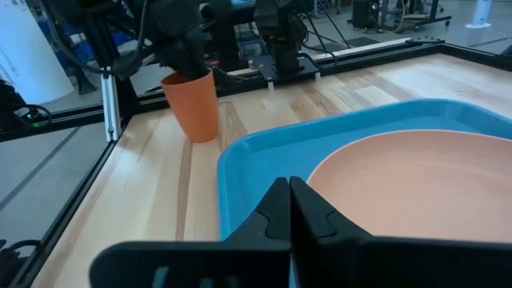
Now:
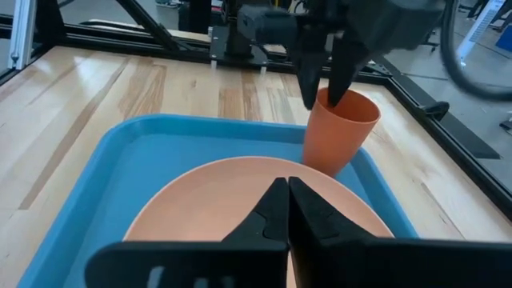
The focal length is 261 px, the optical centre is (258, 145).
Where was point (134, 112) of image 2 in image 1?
[225, 142]
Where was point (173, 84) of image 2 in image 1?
[245, 112]
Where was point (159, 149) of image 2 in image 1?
[268, 162]
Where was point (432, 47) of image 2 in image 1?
[446, 21]
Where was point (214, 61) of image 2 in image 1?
[270, 82]
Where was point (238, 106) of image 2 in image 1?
[314, 110]
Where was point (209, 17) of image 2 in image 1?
[238, 58]
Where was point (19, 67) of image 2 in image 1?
[116, 138]
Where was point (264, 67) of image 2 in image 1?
[318, 73]
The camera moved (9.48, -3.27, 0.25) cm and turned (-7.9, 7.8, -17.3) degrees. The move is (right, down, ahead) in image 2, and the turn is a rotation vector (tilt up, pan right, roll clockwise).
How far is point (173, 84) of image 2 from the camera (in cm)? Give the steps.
Match in image 1: (245, 112)
Lens distortion: small
With the camera's turn undone = (245, 112) rotated by (7.9, -7.8, 17.3) degrees = (225, 66)
Shift in x = 225 - 173 = 52 px
Pixels from centre = 225 - 258 = -33 px
Depth = (focal length · move right - pixels from centre · move ahead) / shift = (261 · 9.48 - (-33) · 0.25) / 52 = (2474.28 - (-8.25)) / 52 = 2482.53 / 52 = 47.7 cm
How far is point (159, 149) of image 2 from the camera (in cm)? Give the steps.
Match in image 1: (268, 162)
Lens distortion: small
With the camera's turn undone = (268, 162) rotated by (7.9, -7.8, 17.3) degrees = (233, 123)
Shift in x = 233 - 159 = 74 px
Pixels from centre = 233 - 258 = -25 px
Depth = (focal length · move right - pixels from centre · move ahead) / shift = (261 · 9.48 - (-25) · 0.25) / 74 = (2474.28 - (-6.25)) / 74 = 2480.53 / 74 = 33.5 cm
